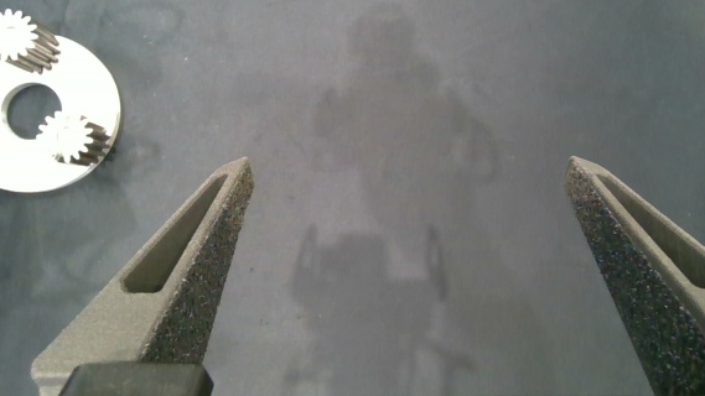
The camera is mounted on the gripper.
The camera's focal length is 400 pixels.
Work out how far the disc at pixel (x=87, y=89) is from the camera's viewpoint. Use a full sentence. Answer: From where the picture was taken, the disc at pixel (x=87, y=89) is about 35.4 centimetres away.
Work out how far point (x=22, y=114) is from the camera's viewpoint. Use a full sentence. Answer: From where the picture was taken, point (x=22, y=114) is about 35.8 centimetres away.
Work out how far point (x=156, y=81) is from the camera's viewpoint. Use a full sentence. Answer: From where the picture was taken, point (x=156, y=81) is about 36.2 centimetres away.
